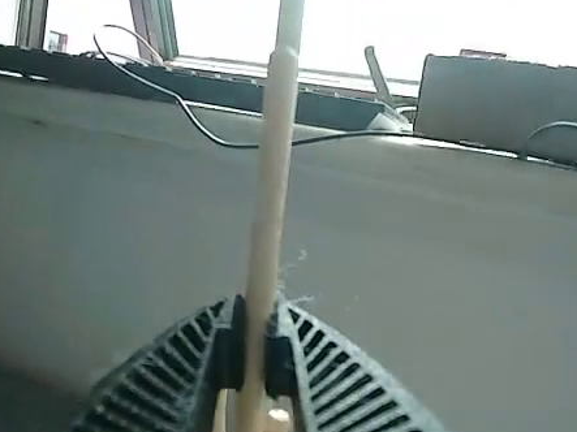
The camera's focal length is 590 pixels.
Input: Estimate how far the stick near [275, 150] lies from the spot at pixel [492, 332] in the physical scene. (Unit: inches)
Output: roughly 11.1 in
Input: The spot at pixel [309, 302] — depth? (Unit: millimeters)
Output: The spot at pixel [309, 302] sits about 415 mm away.
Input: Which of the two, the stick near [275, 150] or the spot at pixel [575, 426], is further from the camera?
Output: It's the spot at pixel [575, 426].
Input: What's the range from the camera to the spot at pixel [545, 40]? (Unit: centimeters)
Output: Roughly 65.3 cm from the viewpoint.
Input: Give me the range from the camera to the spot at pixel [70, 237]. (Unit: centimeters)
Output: Around 51.1 cm.
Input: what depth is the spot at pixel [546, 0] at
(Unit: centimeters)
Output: The camera is 63.9 cm from the spot at pixel [546, 0].
